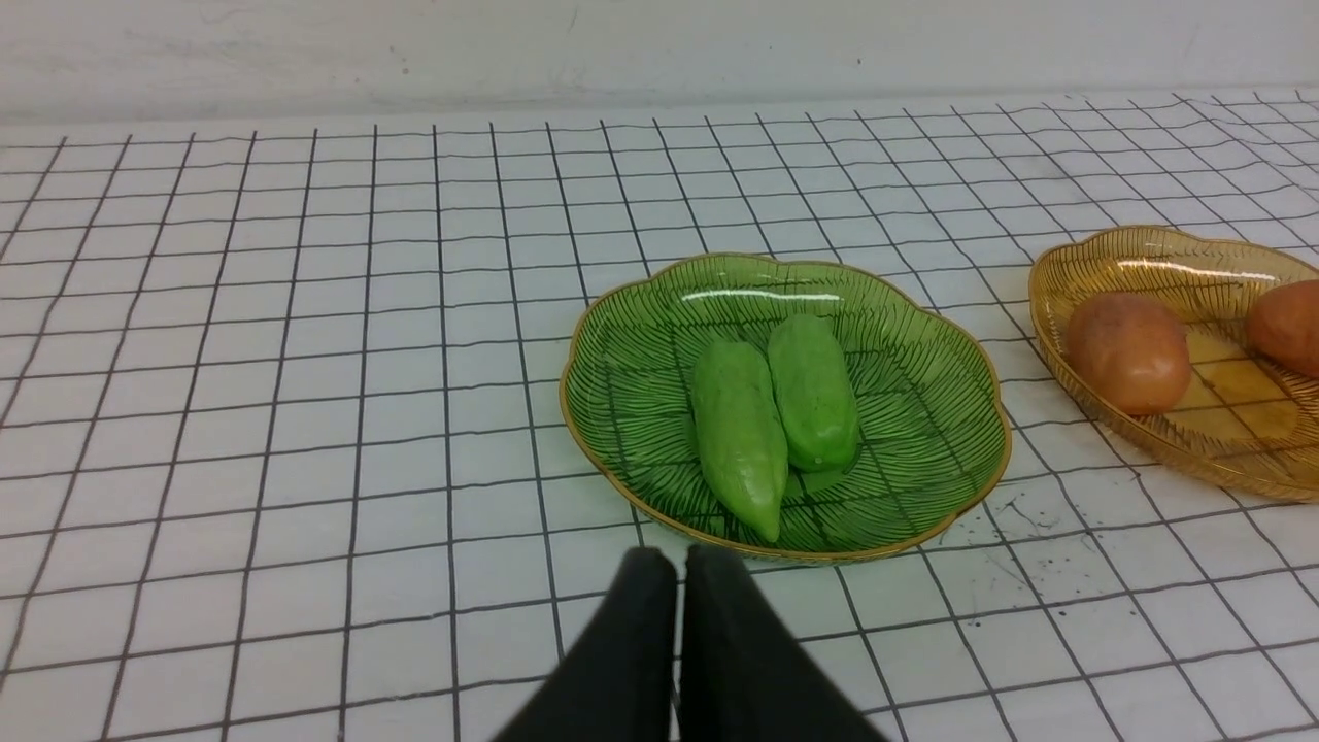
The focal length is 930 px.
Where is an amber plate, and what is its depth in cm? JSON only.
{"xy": [1239, 434], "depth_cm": 56.7}
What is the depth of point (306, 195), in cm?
69.6
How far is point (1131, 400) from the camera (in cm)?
53.7
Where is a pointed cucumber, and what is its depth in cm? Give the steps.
Location: (739, 431)
Endpoints: (698, 449), (783, 434)
Size in pixels = √((783 - 698)² + (449 - 434)²) = 86 px
Physical size ≈ 4.5 cm
Depth = focal length · physical size / size in pixels = 930 · 4.5 / 86 = 48.7 cm
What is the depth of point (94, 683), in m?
0.40
